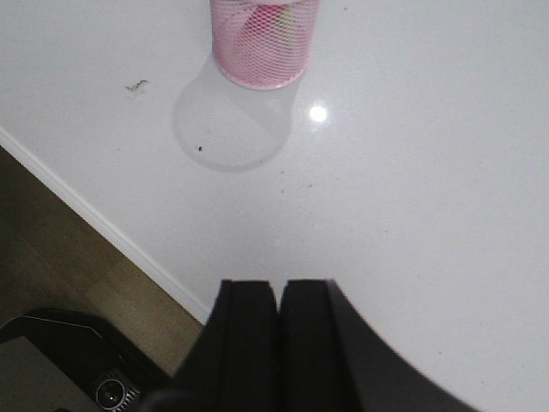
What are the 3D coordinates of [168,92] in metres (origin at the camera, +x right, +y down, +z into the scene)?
(-0.085, -0.090, 0.357)

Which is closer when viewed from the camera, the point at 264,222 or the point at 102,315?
the point at 264,222

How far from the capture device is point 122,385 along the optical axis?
0.93 m

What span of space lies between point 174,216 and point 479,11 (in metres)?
0.33

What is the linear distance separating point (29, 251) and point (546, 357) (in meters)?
1.02

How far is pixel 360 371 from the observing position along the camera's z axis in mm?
79

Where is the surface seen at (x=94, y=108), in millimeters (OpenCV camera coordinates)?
(-139, -76, 347)

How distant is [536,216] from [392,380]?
0.32m

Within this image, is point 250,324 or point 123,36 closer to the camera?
point 250,324

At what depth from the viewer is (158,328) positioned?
982mm

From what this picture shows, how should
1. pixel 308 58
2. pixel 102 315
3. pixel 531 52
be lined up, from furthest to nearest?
pixel 102 315, pixel 531 52, pixel 308 58

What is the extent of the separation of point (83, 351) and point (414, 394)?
1003 millimetres

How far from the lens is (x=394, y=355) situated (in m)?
0.08

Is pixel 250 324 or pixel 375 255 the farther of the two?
pixel 375 255

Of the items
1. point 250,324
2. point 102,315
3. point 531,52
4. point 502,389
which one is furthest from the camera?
point 102,315

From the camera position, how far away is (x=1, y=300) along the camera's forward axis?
0.98m

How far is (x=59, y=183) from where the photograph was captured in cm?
32.5

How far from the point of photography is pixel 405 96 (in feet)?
1.23

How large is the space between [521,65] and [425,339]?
0.26 meters

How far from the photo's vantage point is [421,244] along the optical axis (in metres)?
0.33

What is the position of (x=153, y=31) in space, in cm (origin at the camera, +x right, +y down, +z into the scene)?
(-10.1, -14.7, 37.6)

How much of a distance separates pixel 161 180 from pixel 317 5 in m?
0.17

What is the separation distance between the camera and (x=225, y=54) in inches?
13.45
